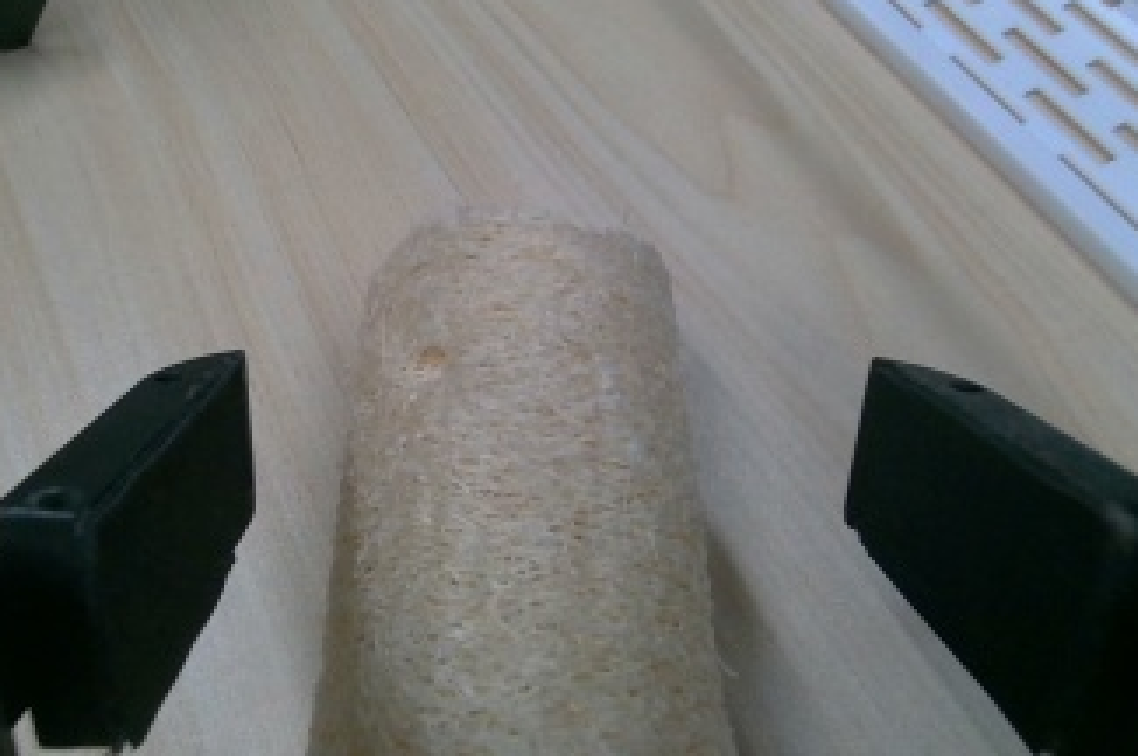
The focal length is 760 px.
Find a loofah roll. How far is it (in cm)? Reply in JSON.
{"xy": [519, 607], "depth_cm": 7.8}
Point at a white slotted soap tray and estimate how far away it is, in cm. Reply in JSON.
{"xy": [1066, 71], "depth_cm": 16.8}
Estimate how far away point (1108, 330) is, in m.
0.142
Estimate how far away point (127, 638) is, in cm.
6.5
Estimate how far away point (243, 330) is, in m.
0.146
